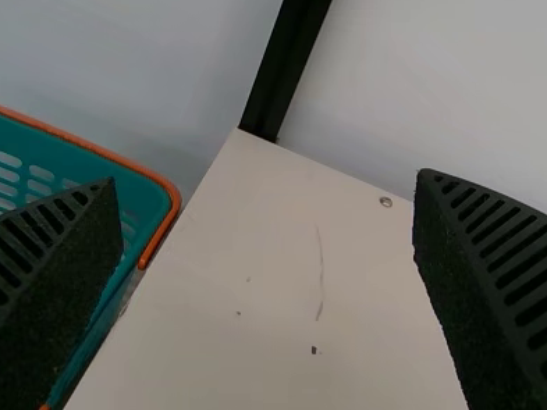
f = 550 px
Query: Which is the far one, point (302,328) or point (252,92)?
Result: point (252,92)
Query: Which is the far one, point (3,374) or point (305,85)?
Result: point (305,85)
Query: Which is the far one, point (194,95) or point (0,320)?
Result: point (194,95)
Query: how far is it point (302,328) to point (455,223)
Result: roughly 29.7 centimetres
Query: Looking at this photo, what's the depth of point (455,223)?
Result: roughly 10.7 centimetres
